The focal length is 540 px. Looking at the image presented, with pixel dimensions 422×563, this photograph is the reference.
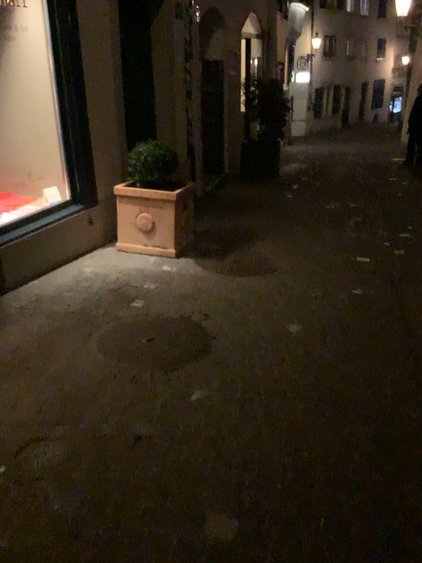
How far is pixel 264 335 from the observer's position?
10.4ft

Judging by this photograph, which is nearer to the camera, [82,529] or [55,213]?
[82,529]

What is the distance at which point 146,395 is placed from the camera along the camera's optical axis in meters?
2.55

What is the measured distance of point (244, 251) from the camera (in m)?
4.69

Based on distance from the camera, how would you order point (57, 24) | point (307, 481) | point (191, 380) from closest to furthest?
1. point (307, 481)
2. point (191, 380)
3. point (57, 24)

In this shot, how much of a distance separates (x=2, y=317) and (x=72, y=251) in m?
1.22

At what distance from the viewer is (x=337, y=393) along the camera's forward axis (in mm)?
2579

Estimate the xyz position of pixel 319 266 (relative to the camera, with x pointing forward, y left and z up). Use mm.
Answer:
(4337, -878, 118)

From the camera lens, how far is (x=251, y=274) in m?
4.15

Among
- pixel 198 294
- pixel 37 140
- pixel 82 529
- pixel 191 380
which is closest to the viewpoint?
pixel 82 529

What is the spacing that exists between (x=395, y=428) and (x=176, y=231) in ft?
9.17

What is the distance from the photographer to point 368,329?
10.6ft

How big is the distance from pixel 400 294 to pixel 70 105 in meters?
2.92

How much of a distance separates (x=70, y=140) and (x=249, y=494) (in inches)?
132

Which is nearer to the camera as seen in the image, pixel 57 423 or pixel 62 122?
pixel 57 423

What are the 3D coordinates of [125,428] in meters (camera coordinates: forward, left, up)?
(2.29, 0.36, -0.62)

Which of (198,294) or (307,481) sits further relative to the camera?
(198,294)

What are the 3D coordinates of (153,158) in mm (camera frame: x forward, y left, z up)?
(4488, 478, 1024)

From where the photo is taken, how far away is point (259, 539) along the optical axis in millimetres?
1731

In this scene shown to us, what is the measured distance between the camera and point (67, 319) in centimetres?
331

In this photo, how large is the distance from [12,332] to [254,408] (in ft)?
5.05

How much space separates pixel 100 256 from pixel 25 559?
9.98 feet

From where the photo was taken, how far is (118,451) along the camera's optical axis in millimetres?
2148
